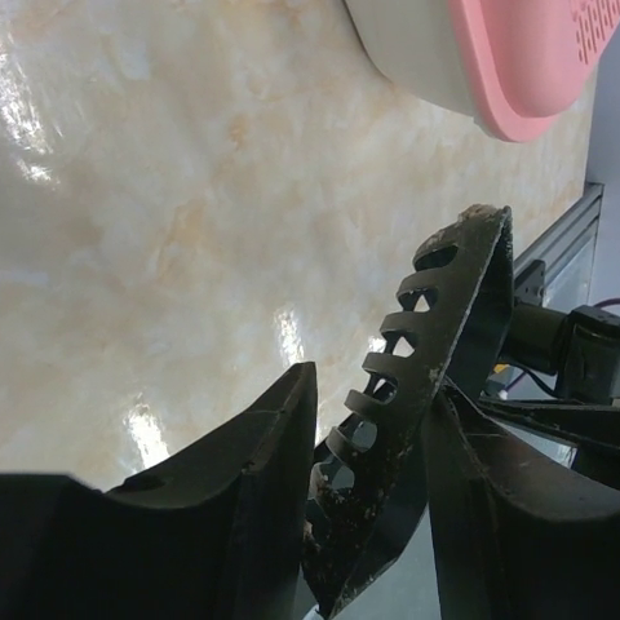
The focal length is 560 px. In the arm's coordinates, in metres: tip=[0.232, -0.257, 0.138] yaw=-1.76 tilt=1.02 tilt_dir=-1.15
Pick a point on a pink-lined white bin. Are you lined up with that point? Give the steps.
Pink-lined white bin: at (494, 57)
Spot straight below the gripper: (364, 382)
Offset right in the image ~ 0.137 m
Offset up in the image ~ 0.089 m
Image right, in the arm's axes = (cos(yaw), sin(yaw)) = (cos(-1.76), sin(-1.76)) = (-0.188, -0.982)
Image up, in the arm's axes = (-sin(yaw), cos(yaw)) = (0.982, -0.188)
Move = offset right * image right + offset up * image up = 0.137 * (-0.188, -0.982) + 0.089 * (0.982, -0.188) = (0.062, -0.151) m
Target = tip + move = (0.232, -0.257) + (0.062, -0.151) = (0.294, -0.408) m
Distance to move = sqrt(0.062**2 + (-0.151)**2) = 0.163 m
Lined up (within 0.02 m)? 0.163 >= 0.02, so no
